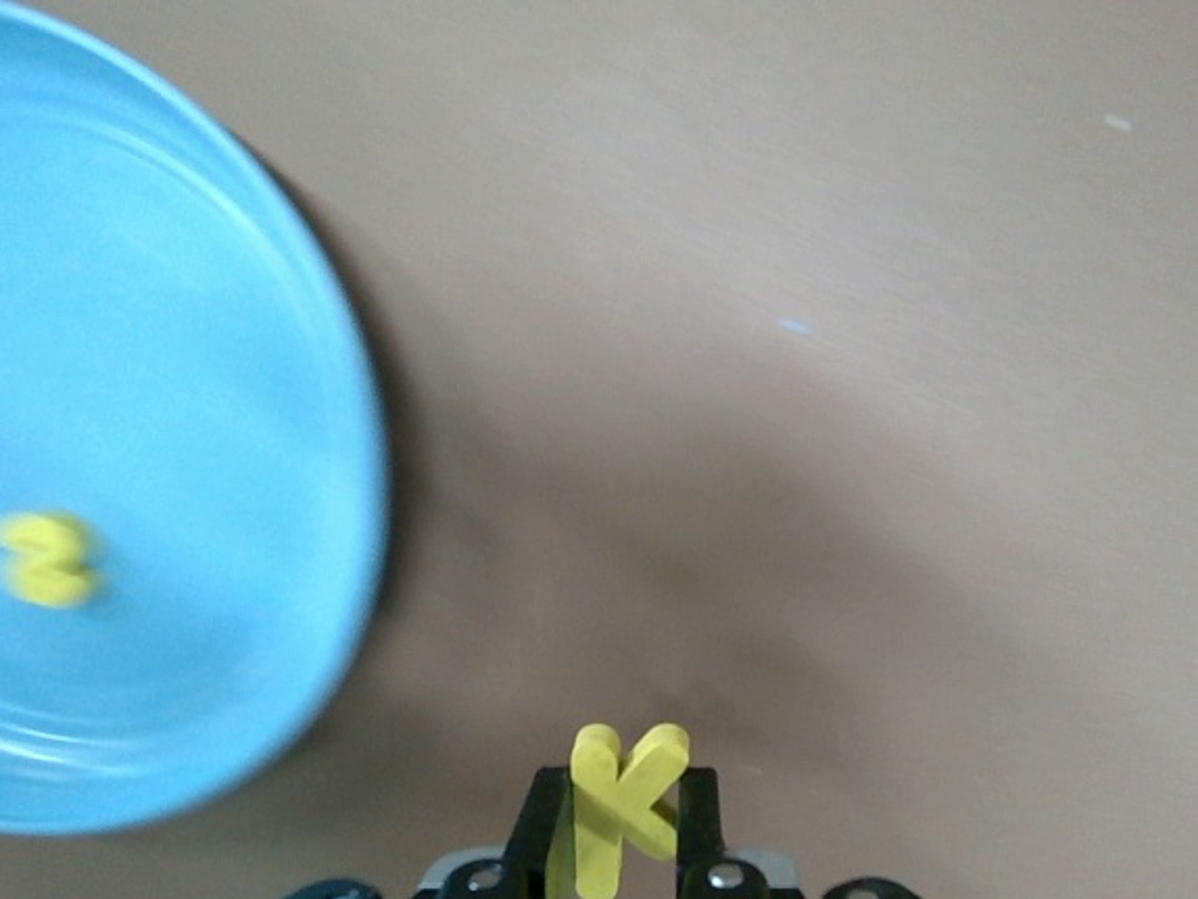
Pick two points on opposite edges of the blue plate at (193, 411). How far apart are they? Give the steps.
True size ≈ 16.7 cm
Opposite edges: (194, 107), (194, 804)
Apparent size = 804 - 107 = 697 px
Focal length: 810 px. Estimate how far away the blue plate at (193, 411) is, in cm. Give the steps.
Depth = focal length · true size / apparent size = 810 · 16.7 / 697 = 19.4 cm
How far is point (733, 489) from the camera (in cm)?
20.5
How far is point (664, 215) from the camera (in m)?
0.195
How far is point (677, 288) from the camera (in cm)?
19.7
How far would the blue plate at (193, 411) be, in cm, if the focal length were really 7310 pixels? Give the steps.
Depth = focal length · true size / apparent size = 7310 · 16.7 / 697 = 175.1 cm
